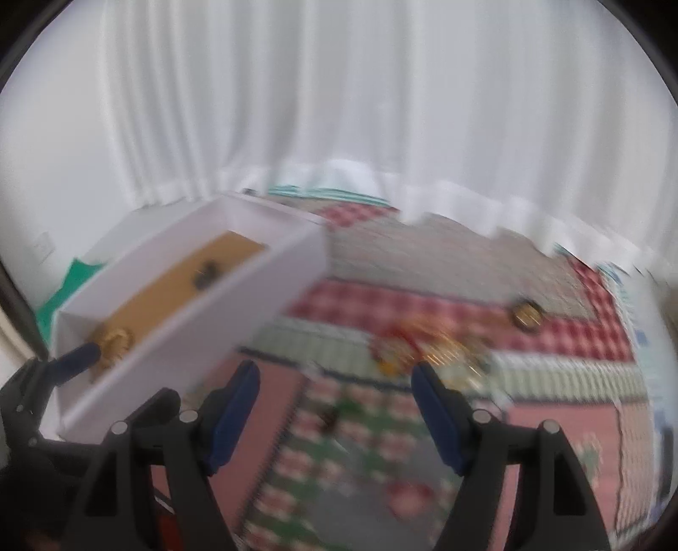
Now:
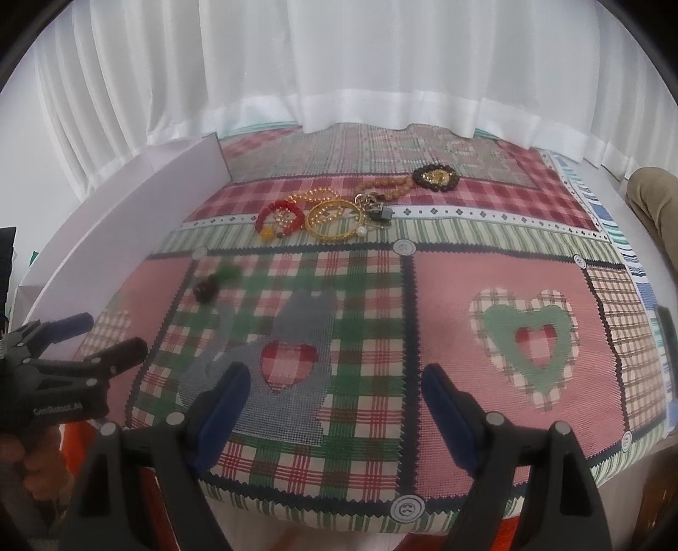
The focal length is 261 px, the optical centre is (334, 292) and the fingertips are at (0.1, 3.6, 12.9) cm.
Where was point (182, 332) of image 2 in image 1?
[301, 458]
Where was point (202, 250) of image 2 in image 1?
[312, 366]
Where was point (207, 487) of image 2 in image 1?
out of view
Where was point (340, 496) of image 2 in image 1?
out of view
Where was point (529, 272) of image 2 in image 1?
[581, 420]
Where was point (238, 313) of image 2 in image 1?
[364, 451]
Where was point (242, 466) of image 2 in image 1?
out of view
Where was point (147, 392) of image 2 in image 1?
[266, 513]
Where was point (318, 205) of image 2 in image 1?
[433, 341]
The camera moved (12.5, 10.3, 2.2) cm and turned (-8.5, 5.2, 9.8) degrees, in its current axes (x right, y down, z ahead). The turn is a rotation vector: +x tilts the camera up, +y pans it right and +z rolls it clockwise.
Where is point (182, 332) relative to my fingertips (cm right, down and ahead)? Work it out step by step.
In image 1: (301, 458)
Lens distortion: too large to triangulate
Depth by eye ~ 22.9 cm
Right of the camera ~ -15.4 cm
Down from the camera ~ 4.0 cm
Offset = (right, down, depth) - fingertips = (-15.4, 4.0, 22.9) - (0.1, 3.6, 12.9) = (-15.5, 0.4, 10.0) cm
Between the fingers? no
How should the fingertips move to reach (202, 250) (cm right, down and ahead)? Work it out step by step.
In image 1: (312, 366)
Lens distortion: too large to triangulate
Depth by eye ~ 29.9 cm
Right of the camera ~ -16.9 cm
Down from the camera ~ -5.4 cm
Offset = (right, down, depth) - fingertips = (-16.9, -5.4, 29.9) - (0.1, 3.6, 12.9) = (-17.0, -9.0, 17.0) cm
Between the fingers? no
